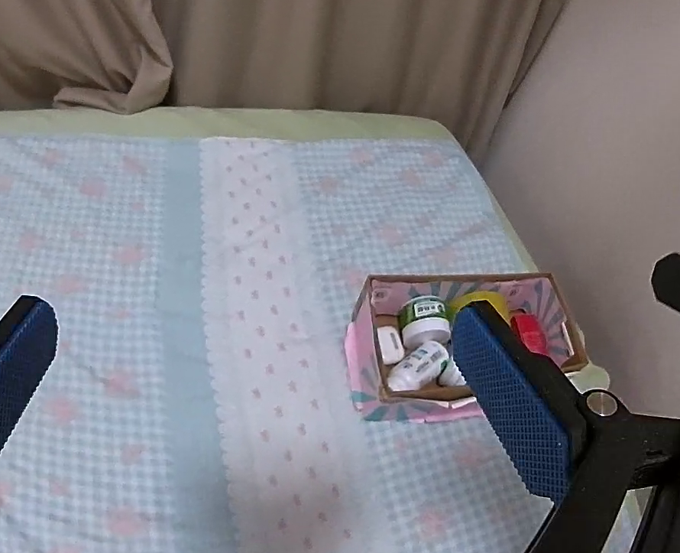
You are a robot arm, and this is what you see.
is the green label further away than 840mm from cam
No
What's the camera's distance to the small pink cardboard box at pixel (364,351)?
The camera is 605mm from the small pink cardboard box at pixel (364,351).
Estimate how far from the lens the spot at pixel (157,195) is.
I'd estimate 728mm.
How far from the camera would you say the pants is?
I don't see the pants anywhere in the frame.
